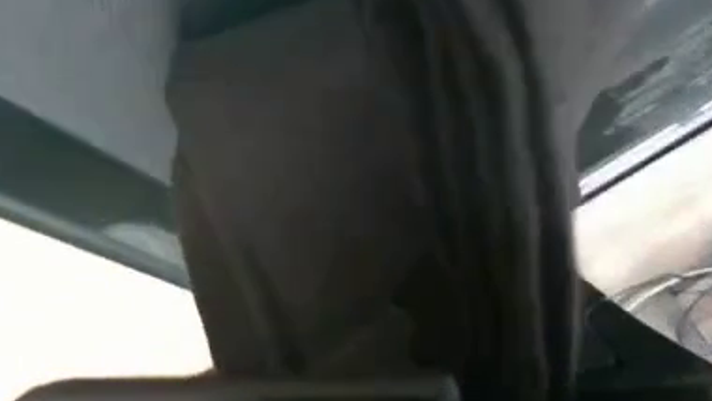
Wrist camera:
sensor-to-pixel (44, 150) distance: 16.9 cm.
pixel (158, 364) camera range: 28.2 cm.
sensor-to-pixel (463, 19) distance: 8.0 cm.
pixel (341, 169) distance to camera: 12.7 cm.
depth reading for pixel (2, 102): 15.4 cm.
pixel (244, 64) z distance from camera: 14.0 cm.
